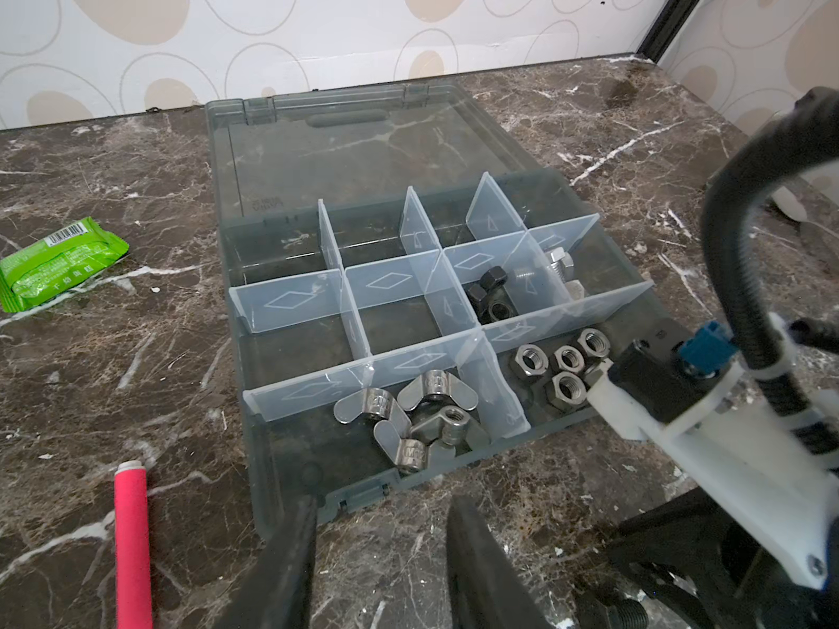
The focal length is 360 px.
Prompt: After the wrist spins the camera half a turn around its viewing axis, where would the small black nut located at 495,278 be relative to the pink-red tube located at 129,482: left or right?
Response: left

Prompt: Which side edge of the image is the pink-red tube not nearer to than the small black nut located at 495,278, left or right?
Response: right

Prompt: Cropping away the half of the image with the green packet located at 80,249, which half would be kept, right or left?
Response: right

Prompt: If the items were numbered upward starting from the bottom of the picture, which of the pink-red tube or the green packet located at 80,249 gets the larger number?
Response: the green packet

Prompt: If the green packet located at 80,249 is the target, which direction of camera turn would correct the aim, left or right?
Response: left

